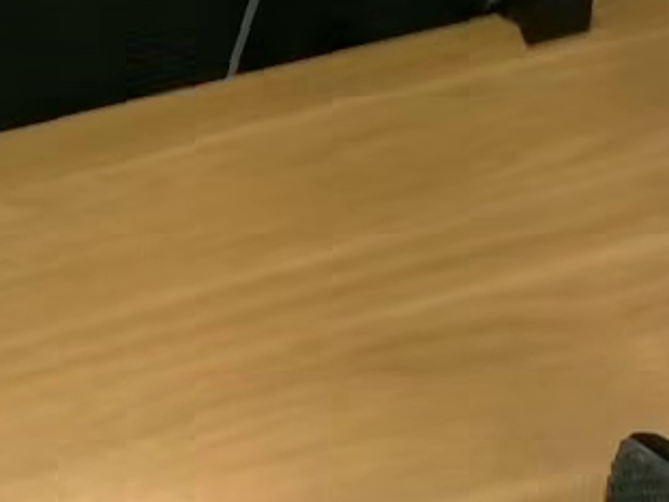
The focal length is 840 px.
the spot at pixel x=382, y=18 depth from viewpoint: 70 cm
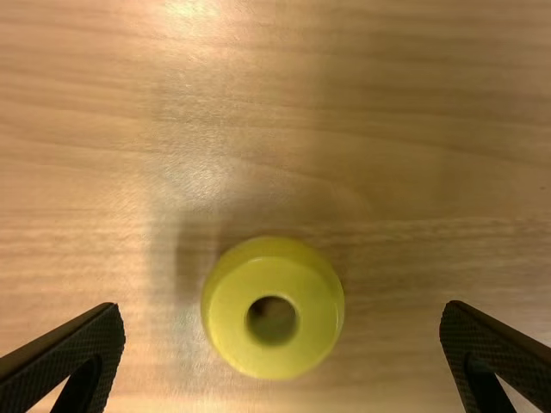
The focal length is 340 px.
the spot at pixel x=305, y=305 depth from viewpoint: 11 cm
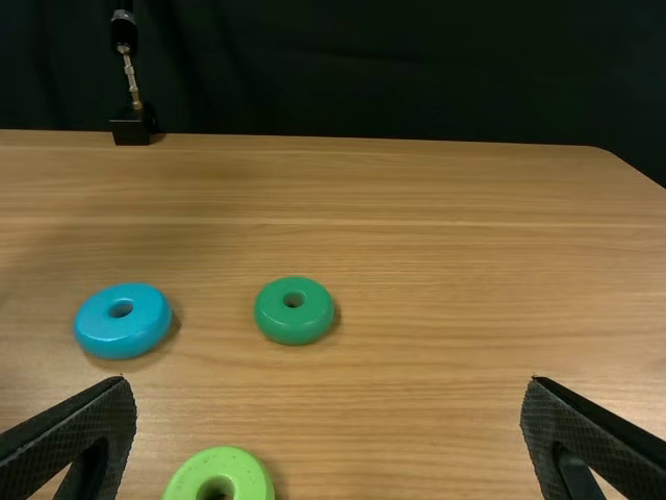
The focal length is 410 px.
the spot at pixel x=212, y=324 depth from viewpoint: 30 cm
